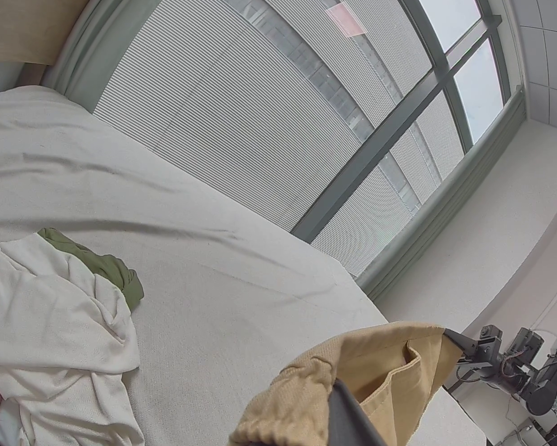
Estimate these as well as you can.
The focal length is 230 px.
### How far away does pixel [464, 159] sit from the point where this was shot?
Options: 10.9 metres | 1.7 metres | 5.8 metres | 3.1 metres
1.7 metres

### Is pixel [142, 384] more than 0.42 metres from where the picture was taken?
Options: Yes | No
No

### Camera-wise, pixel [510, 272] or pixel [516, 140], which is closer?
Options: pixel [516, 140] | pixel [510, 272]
pixel [510, 272]

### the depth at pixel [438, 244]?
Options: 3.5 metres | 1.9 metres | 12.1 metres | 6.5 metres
1.9 metres

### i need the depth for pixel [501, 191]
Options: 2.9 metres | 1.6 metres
1.6 metres

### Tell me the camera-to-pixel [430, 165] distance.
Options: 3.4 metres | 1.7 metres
1.7 metres

